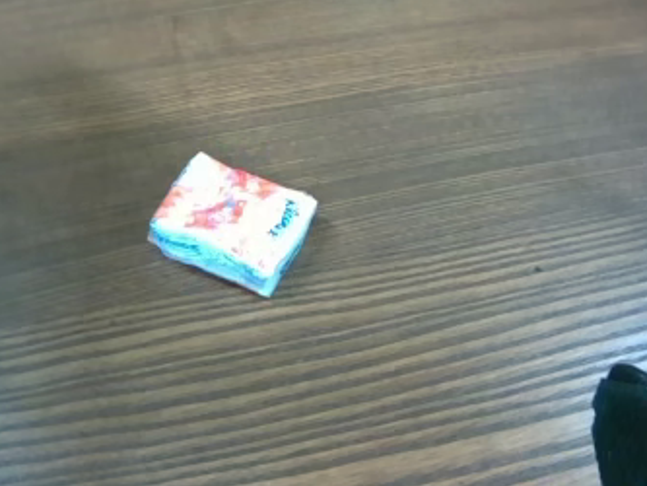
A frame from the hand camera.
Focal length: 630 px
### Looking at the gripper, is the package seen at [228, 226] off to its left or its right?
My answer: left.

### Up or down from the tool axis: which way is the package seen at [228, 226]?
The gripper should go down.

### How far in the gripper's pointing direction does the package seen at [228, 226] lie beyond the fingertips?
19.9 cm from the fingertips.

